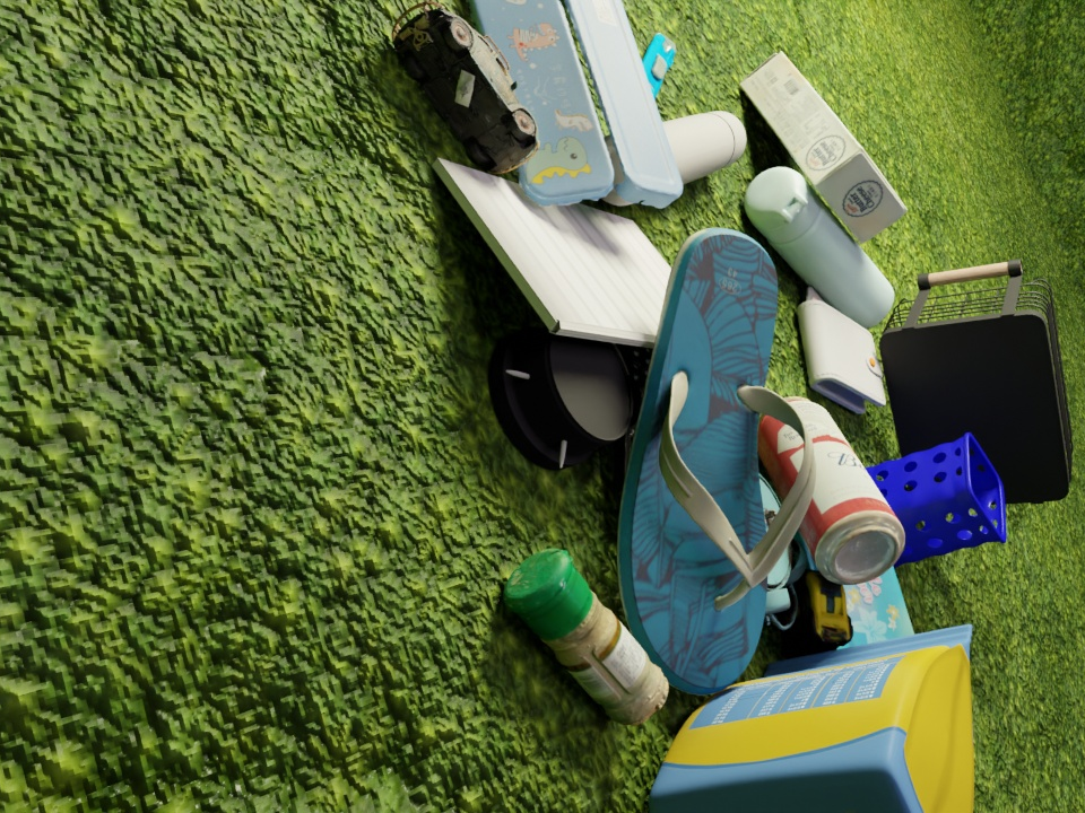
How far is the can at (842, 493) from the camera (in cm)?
79.3
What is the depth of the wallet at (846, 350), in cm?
103.9
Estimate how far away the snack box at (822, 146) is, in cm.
105.3
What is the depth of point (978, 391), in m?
1.04
